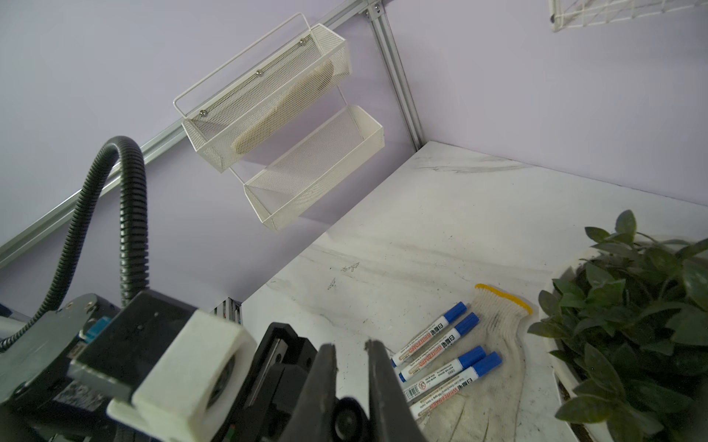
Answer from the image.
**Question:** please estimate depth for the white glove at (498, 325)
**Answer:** 13.4 in

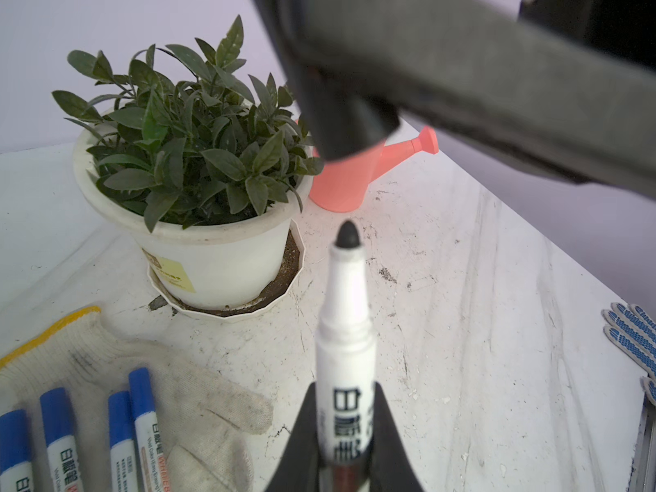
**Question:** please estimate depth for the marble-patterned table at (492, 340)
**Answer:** 13.5 in

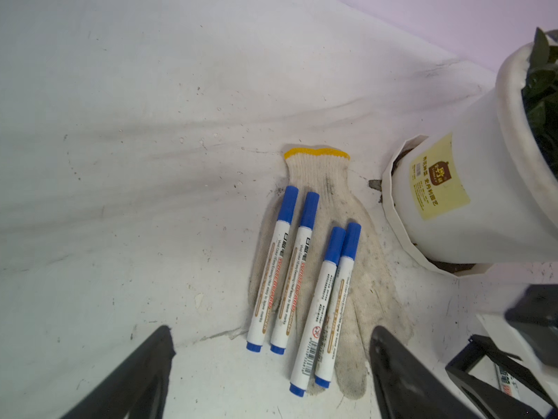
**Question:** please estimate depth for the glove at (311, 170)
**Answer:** 9.9 in

